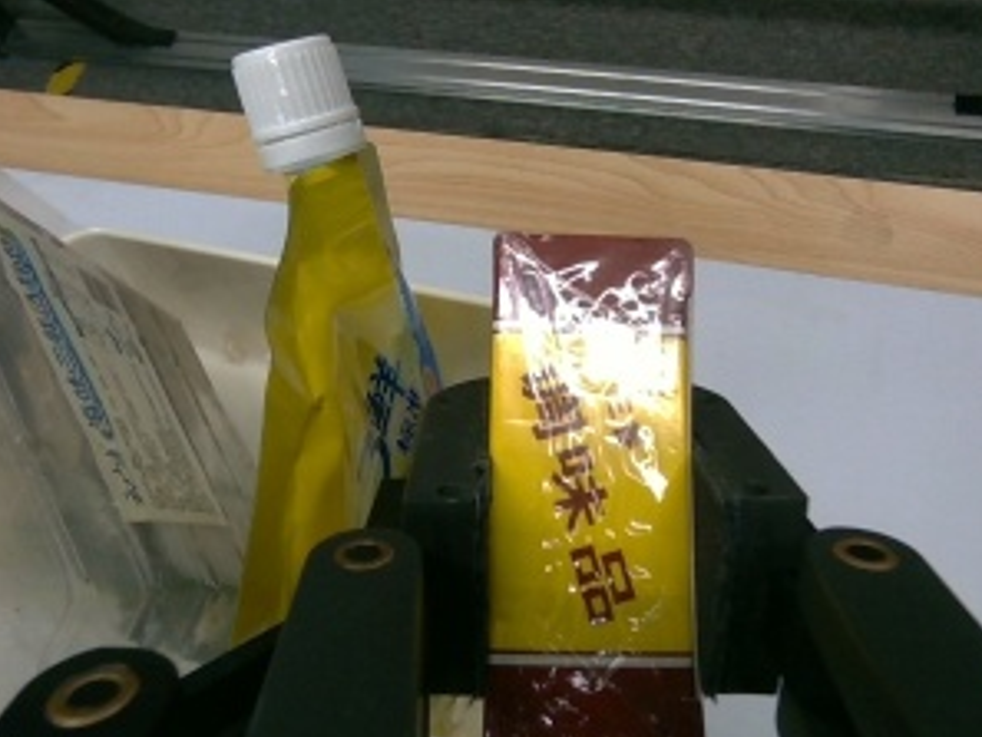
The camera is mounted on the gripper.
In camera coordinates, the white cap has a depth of 5 inches.
